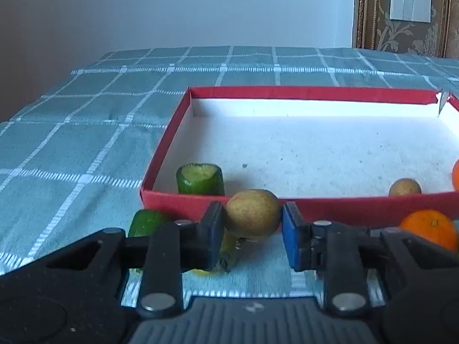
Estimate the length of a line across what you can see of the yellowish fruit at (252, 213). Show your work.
Actual span ≈ 2.2 cm
Endpoints: (252, 189), (252, 240)
Span in the image = 240 - 189 = 51 px
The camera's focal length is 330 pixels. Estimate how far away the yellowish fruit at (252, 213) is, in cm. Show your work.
Depth = focal length × actual span / span in the image = 330 × 2.2 / 51 = 14.2 cm
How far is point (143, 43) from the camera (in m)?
0.825
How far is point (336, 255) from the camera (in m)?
0.077
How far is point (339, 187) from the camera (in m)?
0.254
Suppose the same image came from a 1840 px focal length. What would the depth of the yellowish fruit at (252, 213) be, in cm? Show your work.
Depth = focal length × actual span / span in the image = 1840 × 2.2 / 51 = 79.4 cm
